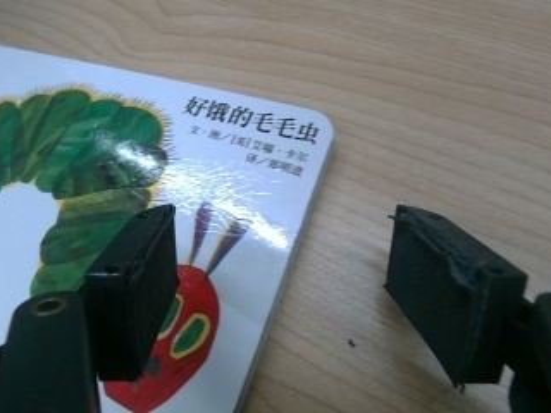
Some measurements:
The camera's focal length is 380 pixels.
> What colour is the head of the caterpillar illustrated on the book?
Red
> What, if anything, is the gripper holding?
The gripper is not holding anything, as its fingers are apart with nothing clasped between them.
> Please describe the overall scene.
A glossy children's book with a caterpillar illustration and Chinese text on its cover lies on a light wood-grain surface. Two black gripper fingers are visible in the lower part of the view, the left one in front of the book and the right one in front of the bare surface.
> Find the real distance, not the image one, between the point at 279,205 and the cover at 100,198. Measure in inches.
Around 2.6 inches.
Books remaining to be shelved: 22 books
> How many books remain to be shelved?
There are 22 books remaining to be shelved.
